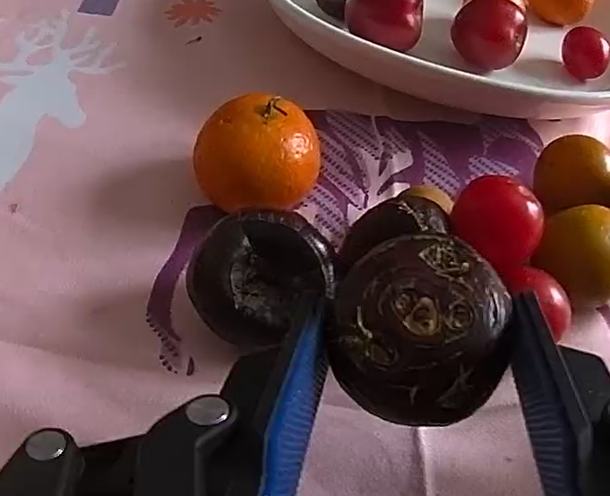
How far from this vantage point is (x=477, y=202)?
0.527 feet

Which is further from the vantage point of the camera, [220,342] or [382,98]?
[382,98]

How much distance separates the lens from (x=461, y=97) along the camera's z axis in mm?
219

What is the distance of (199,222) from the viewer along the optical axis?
0.655ft

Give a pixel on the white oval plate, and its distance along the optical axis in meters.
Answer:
(605, 103), 0.217 meters

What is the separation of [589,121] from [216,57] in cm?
20.0

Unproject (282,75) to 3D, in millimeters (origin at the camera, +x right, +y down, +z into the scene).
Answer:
(-12, -82, 257)

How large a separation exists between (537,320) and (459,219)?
6.5cm

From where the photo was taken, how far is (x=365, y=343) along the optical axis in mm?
111

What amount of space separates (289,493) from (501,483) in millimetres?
86

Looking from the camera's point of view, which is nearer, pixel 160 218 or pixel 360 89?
pixel 160 218

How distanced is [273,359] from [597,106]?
198 mm

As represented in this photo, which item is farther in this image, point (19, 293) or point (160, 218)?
point (160, 218)

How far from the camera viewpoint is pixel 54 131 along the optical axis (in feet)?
0.726

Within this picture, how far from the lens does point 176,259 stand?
0.619 feet

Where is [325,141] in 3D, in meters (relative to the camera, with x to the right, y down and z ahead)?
(0.008, -0.045, 0.230)

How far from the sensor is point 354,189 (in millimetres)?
217

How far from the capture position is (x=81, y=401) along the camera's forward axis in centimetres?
15.1

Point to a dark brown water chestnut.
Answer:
[422,331]
